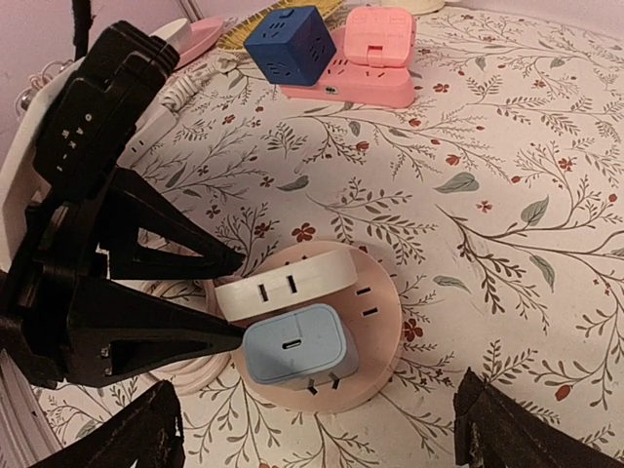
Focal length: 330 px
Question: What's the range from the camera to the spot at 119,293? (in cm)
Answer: 10.7

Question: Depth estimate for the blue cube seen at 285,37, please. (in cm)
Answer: 25.4

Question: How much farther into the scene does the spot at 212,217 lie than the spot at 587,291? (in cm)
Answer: 12.4

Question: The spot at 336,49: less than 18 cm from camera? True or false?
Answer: false

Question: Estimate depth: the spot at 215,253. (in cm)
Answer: 17.1

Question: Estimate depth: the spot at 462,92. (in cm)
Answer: 28.0

